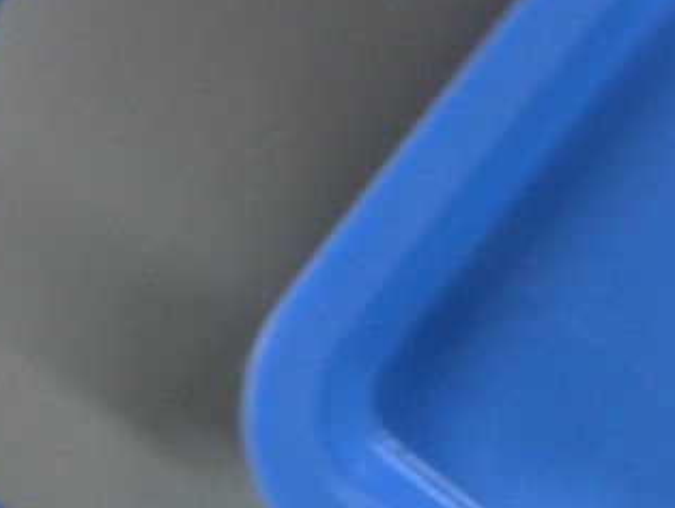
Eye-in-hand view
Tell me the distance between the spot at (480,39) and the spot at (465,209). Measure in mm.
Close to 37mm.

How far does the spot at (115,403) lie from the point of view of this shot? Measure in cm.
The depth is 22.3cm.

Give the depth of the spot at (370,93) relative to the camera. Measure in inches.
8.7in.

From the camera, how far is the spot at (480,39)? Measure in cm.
Approximately 22.1cm.

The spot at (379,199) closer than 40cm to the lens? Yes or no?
Yes.

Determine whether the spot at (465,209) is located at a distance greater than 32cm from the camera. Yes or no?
No.

